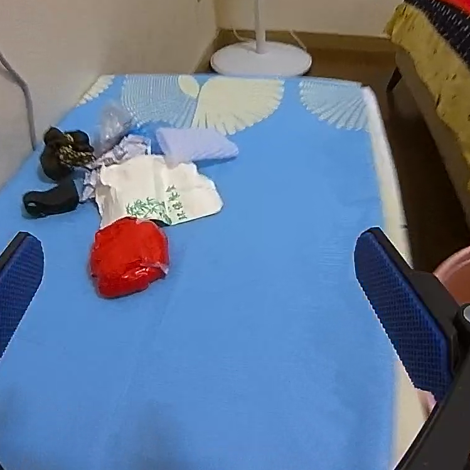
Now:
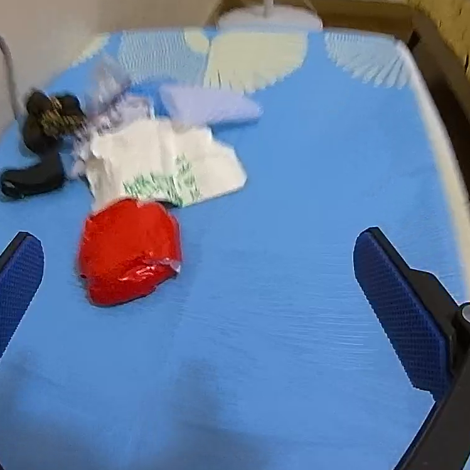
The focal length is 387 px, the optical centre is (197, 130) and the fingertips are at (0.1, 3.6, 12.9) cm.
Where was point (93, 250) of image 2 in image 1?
[102, 255]
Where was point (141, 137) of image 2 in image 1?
[140, 169]
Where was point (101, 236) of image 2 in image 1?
[108, 244]
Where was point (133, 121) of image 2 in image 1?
[134, 157]
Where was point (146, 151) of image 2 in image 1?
[143, 181]
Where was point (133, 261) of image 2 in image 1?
[132, 263]
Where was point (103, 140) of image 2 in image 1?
[109, 171]
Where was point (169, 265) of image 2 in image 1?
[159, 268]
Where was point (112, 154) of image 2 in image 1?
[116, 183]
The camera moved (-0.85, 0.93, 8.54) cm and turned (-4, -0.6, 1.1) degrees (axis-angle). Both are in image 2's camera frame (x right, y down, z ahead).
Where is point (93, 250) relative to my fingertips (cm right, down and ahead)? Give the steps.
Same point in image 1: (102, 255)
Lens distortion: too large to triangulate
Depth by eye ~ 24.8 cm
Right of the camera ~ -7.1 cm
Down from the camera ~ 8.1 cm
Offset = (right, down, depth) - fingertips = (-7.1, 8.1, 24.8) - (0.1, 3.6, 12.9) = (-7.2, 4.5, 11.9) cm
Between the fingers? no
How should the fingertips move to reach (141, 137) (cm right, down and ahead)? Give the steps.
Same point in image 1: (140, 169)
Lens distortion: small
With the camera's turn undone = (140, 169) rotated by (4, 0.6, -1.1) degrees = (145, 143)
Parallax in y = 143 - 137 = 6 px, too small to triangulate
Depth by eye ~ 33.6 cm
Right of the camera = (x - centre x) * depth / focal length = (141 - 197) * 33.6 / 387 = -4.9 cm
Down from the camera = (y - centre y) * depth / focal length = (137 - 130) * 33.6 / 387 = 0.6 cm
Offset = (right, down, depth) - fingertips = (-4.9, 0.6, 33.6) - (0.1, 3.6, 12.9) = (-5.0, -3.0, 20.7) cm
Between the fingers? no
